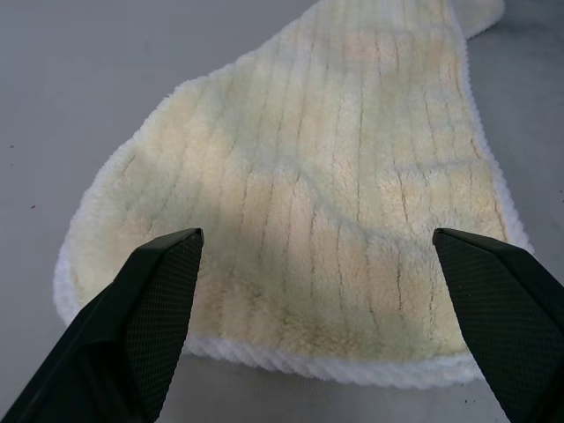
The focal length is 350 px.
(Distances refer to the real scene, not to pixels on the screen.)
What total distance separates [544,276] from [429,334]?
73 millimetres

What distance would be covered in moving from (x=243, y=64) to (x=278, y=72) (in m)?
0.03

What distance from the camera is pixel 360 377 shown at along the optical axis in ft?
0.41

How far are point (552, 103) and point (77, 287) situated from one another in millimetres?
308

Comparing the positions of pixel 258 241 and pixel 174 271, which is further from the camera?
pixel 258 241

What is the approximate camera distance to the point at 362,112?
21.4 centimetres

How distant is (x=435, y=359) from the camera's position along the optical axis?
5.03 inches

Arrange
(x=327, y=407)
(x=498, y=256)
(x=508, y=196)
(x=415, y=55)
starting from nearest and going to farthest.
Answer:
(x=498, y=256) < (x=327, y=407) < (x=508, y=196) < (x=415, y=55)

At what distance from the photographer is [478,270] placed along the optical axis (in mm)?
81

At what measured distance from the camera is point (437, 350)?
129 mm

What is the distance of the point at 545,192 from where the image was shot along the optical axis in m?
0.19

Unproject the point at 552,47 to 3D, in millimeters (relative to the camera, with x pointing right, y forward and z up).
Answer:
(223, 282, 137)

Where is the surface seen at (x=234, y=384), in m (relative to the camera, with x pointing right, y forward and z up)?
(-0.017, 0.124, -0.062)

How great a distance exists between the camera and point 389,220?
0.545ft

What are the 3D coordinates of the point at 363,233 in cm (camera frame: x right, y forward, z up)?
(3.6, 15.5, -0.9)

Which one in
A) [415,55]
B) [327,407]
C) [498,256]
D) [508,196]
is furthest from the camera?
[415,55]

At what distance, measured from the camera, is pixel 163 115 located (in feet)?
0.61

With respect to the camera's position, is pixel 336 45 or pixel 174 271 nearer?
pixel 174 271

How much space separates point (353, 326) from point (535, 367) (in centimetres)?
7.3

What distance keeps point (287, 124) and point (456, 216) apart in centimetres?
10.5

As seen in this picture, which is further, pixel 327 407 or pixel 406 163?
pixel 406 163

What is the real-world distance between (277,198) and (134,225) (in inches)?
2.54

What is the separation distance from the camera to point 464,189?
17.9cm
